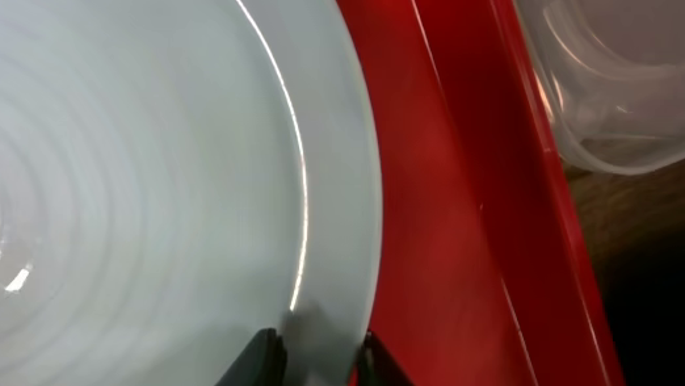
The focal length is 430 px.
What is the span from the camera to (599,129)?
4.51 inches

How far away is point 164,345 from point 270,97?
6.2cm

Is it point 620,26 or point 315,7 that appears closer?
point 315,7

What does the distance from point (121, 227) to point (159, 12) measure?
0.048 meters

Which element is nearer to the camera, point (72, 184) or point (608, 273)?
point (72, 184)

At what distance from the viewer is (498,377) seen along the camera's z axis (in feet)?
0.381

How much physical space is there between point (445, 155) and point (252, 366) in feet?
0.224

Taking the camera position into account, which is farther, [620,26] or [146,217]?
[620,26]

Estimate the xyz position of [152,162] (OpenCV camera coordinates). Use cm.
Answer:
(-4.2, -0.7, 9.3)

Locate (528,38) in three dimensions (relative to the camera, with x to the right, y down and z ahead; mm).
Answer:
(43, -36, 102)

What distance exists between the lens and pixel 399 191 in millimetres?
107

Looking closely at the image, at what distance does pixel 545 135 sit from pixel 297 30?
2.38 inches

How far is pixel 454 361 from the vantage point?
0.371 ft

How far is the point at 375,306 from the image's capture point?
0.353 feet

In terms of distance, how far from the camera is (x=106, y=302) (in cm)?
9.3

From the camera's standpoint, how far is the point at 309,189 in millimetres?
96

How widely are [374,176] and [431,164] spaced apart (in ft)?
0.076

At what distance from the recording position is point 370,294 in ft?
0.301

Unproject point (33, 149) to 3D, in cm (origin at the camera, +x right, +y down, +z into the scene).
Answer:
(-6.7, -1.0, 8.8)

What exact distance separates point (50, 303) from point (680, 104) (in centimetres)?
16.8

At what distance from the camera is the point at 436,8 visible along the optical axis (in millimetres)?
103
